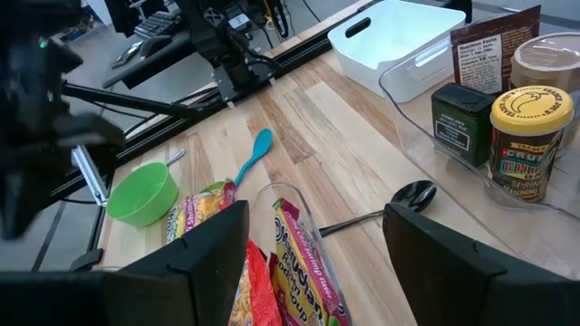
Can the hand, opened 61 millimeters, get around the glossy green plastic bowl? Return a boolean.

false

How far does the camera sit from the tray seen at column 536, row 227?

About 270 millimeters from the camera.

What's the as-the-crow-flies distance from the glossy green plastic bowl seen at column 141, row 188 to the red-and-yellow noodle packet seen at column 304, row 291?

Around 421 millimeters, point to point.

